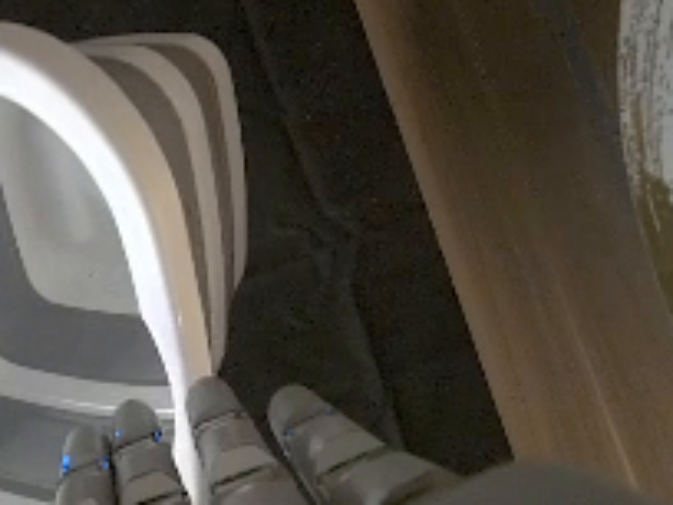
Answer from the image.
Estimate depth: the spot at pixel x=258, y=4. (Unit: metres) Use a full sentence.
The spot at pixel x=258, y=4 sits 0.713m from the camera.
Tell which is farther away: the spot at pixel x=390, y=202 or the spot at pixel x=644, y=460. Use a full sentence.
As for the spot at pixel x=390, y=202 and the spot at pixel x=644, y=460, the farther away is the spot at pixel x=390, y=202.
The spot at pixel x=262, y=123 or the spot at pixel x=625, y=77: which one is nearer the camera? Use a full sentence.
Of the spot at pixel x=262, y=123 and the spot at pixel x=625, y=77, the shallower in depth is the spot at pixel x=625, y=77.
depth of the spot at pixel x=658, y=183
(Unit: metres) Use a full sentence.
The depth of the spot at pixel x=658, y=183 is 0.361m.
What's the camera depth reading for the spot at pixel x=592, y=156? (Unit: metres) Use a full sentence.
The spot at pixel x=592, y=156 sits 0.427m from the camera.
